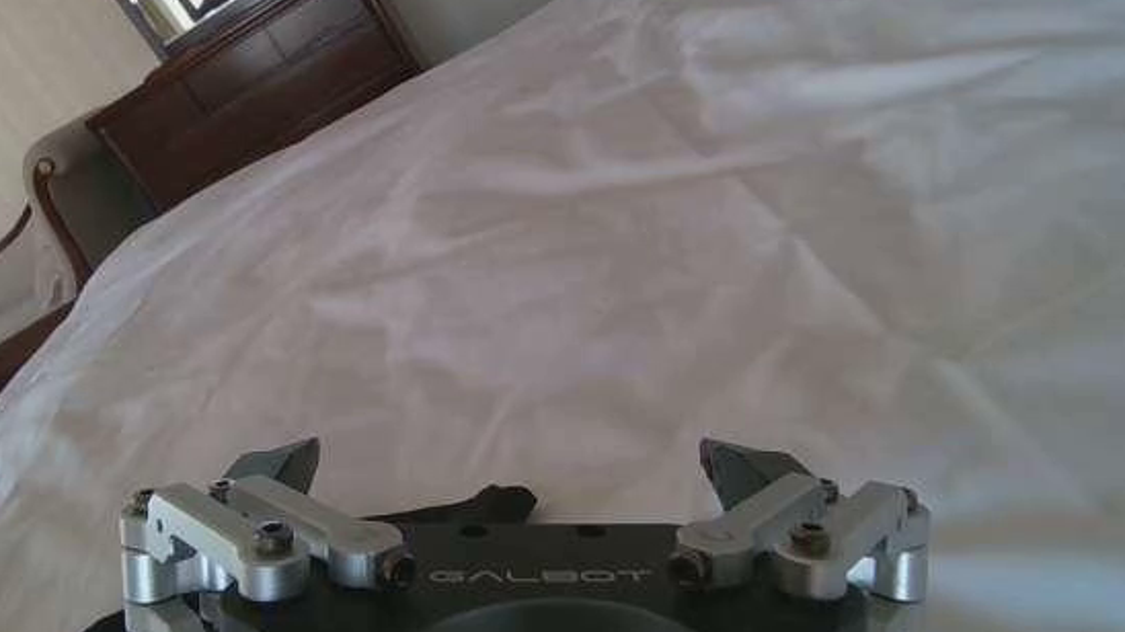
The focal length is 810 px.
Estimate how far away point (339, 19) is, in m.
2.857
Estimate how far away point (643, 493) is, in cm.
33.0
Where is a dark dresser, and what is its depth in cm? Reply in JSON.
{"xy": [315, 50], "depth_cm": 289.5}
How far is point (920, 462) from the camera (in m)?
0.250
